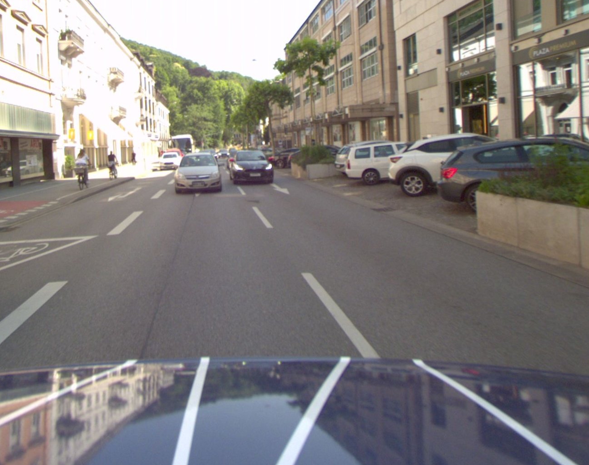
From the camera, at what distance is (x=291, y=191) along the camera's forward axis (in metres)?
15.9

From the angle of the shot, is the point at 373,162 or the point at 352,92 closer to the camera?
the point at 373,162

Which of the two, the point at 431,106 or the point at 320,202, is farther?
the point at 431,106

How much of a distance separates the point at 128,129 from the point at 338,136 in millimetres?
23289

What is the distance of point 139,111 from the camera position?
54530 mm

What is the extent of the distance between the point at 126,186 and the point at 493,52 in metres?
18.8

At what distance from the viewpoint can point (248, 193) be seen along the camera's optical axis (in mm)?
15301

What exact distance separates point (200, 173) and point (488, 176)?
343 inches

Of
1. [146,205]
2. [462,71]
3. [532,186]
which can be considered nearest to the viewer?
[532,186]

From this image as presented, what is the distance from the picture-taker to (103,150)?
35570 mm

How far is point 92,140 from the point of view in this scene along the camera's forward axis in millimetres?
31892

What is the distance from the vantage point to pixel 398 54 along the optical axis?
95.7 feet

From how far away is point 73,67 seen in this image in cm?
2679

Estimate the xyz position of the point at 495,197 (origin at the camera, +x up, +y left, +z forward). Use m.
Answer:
(0.62, -3.02, 7.29)

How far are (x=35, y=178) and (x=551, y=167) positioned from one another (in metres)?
23.3

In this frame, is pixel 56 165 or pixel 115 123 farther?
pixel 115 123

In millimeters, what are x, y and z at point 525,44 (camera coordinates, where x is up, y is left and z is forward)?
(7940, -9440, 18505)

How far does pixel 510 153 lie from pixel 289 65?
13.8m

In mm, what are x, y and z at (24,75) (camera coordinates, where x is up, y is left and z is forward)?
(8366, 14704, 19183)

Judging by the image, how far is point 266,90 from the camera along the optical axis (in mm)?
31874

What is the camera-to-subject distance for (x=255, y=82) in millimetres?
32372

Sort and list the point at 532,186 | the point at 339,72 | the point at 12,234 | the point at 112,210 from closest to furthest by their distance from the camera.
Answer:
the point at 532,186
the point at 12,234
the point at 112,210
the point at 339,72

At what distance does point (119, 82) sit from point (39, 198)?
31.5 m
